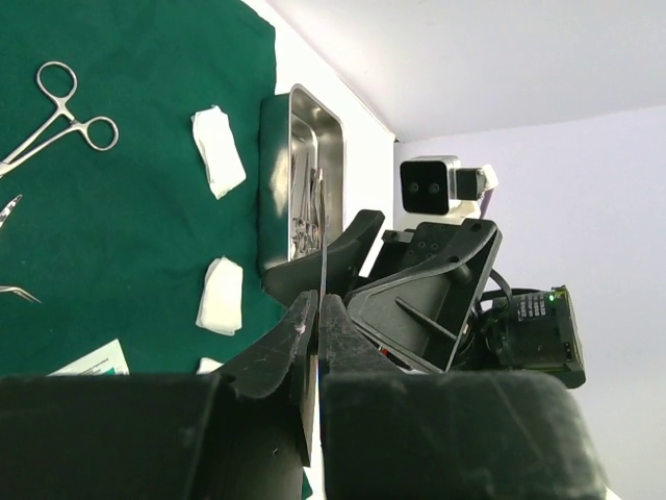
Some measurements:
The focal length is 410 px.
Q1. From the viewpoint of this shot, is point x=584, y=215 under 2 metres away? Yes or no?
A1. yes

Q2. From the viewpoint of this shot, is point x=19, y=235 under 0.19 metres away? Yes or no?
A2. no

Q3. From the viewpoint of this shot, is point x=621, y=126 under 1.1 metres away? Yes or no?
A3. yes

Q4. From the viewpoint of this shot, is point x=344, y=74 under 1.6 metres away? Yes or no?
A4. yes

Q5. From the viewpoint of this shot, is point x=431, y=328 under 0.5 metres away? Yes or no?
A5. yes

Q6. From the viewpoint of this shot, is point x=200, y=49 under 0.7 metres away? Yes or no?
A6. yes

